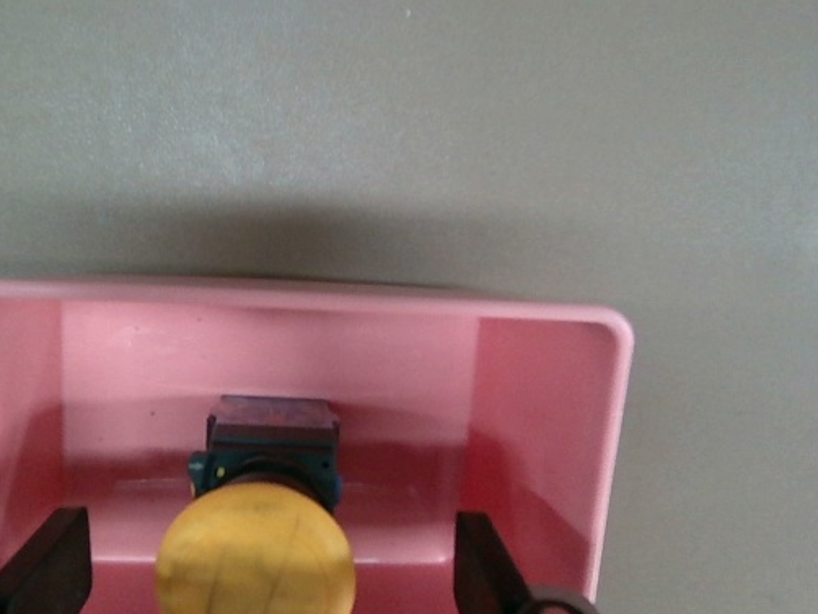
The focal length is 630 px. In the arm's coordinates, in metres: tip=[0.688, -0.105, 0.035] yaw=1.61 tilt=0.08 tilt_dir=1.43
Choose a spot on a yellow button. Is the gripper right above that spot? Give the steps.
Yellow button: at (256, 585)
Where the gripper would land: (278, 528)
Offset right in the image ≈ -0.004 m
Offset up in the image ≈ 0.013 m (measured in the arm's xy plane; from this camera angle, the point appears below the landing spot)
Image right, in the arm's axes = (cos(yaw), sin(yaw)) = (cos(1.61), sin(1.61)) = (-0.039, 0.999)
Image up, in the arm's axes = (-sin(yaw), cos(yaw)) = (-0.999, -0.039)
Move = offset right * image right + offset up * image up = -0.004 * (-0.039, 0.999) + 0.013 * (-0.999, -0.039) = (-0.013, -0.005) m
New position = tip + move = (0.688, -0.105) + (-0.013, -0.005) = (0.675, -0.110) m
Length of the move = sqrt((-0.013)^2 + (-0.005)^2) = 0.014 m
Lined up (within 0.02 m)? 0.014 < 0.02, so yes
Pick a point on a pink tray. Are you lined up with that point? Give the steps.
Pink tray: at (268, 321)
Where the gripper would land: (278, 528)
Offset right in the image ≈ -0.001 m
Offset up in the image ≈ 0.050 m
Image right, in the arm's axes = (cos(yaw), sin(yaw)) = (cos(1.61), sin(1.61)) = (-0.039, 0.999)
Image up, in the arm's axes = (-sin(yaw), cos(yaw)) = (-0.999, -0.039)
Move = offset right * image right + offset up * image up = -0.001 * (-0.039, 0.999) + 0.050 * (-0.999, -0.039) = (-0.050, -0.003) m
New position = tip + move = (0.688, -0.105) + (-0.050, -0.003) = (0.638, -0.108) m
Length of the move = sqrt((-0.050)^2 + (-0.003)^2) = 0.050 m
Lined up (within 0.02 m)? 0.050 >= 0.02, so no
